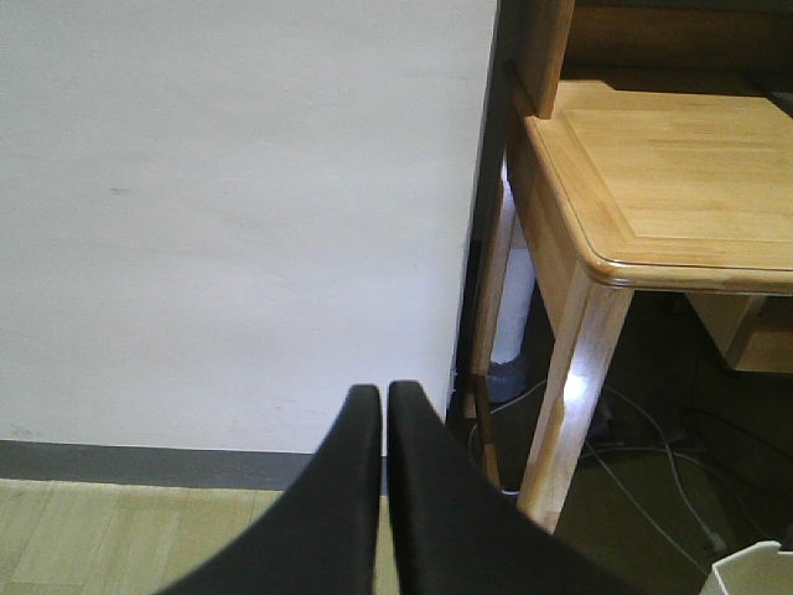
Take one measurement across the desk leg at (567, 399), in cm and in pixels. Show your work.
True size ≈ 4.8 cm
Edges: (546, 392), (594, 408)
Apparent size = √((594 - 546)² + (408 - 392)²) = 51 px
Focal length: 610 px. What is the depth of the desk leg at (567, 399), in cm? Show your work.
Depth = focal length × true size / apparent size = 610 × 4.8 / 51 = 57.4 cm
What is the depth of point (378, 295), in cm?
88.3
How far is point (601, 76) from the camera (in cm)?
85.9
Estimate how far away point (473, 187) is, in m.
0.770
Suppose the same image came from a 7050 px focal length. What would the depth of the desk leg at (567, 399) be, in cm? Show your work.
Depth = focal length × true size / apparent size = 7050 × 4.8 / 51 = 663.5 cm
